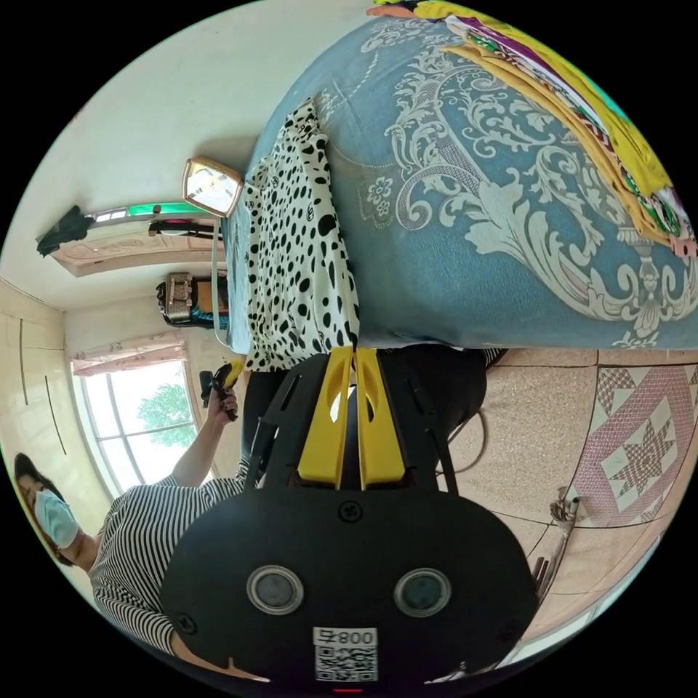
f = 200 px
Depth comparison of the surface at column 386, row 211 and the surface at column 380, row 504: the farther is the surface at column 386, row 211.
The surface at column 507, row 250 lies at a distance from the surface at column 195, row 295 of about 284.7 centimeters.
From where the picture was taken, the surface at column 195, row 295 is about 200.3 centimeters away.
The distance between the lens and the surface at column 280, row 531 is 3.8 centimeters.
Of the two, the surface at column 265, row 511 and the surface at column 507, row 250, the farther is the surface at column 507, row 250.
From the viewpoint of this photo, the surface at column 182, row 337 is 247.5 centimeters away.
